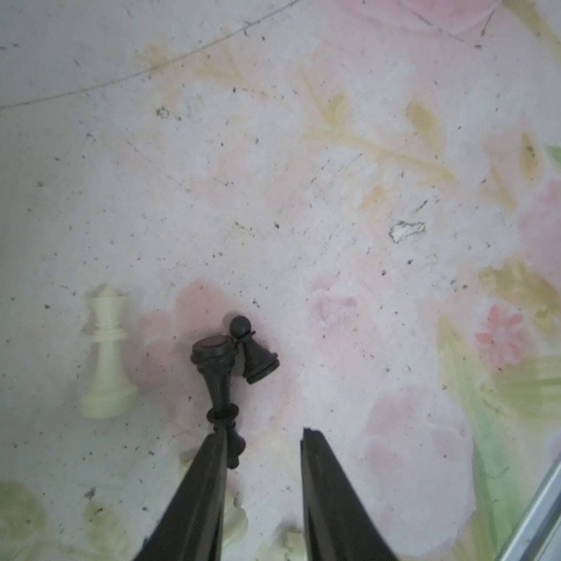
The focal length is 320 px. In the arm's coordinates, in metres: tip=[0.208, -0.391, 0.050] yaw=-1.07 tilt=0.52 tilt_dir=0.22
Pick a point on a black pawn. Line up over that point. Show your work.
Black pawn: at (257, 356)
Spot straight below the gripper: (250, 403)
Error right in the image ≈ 0.002 m
Error up in the image ≈ 0.021 m
Image right, in the arm's axes = (cos(yaw), sin(yaw)) = (cos(-1.07), sin(-1.07)) = (0.480, -0.877)
Image up, in the arm's axes = (-sin(yaw), cos(yaw)) = (0.877, 0.480)
Move = error right * image right + error up * image up = 0.002 * (0.480, -0.877) + 0.021 * (0.877, 0.480) = (0.019, 0.008) m
Target = tip + move = (0.208, -0.391) + (0.019, 0.008) = (0.227, -0.383) m
Length of the move = sqrt(0.019^2 + 0.008^2) = 0.021 m
Lined up before the move (within 0.02 m)? 0.021 >= 0.02, so no
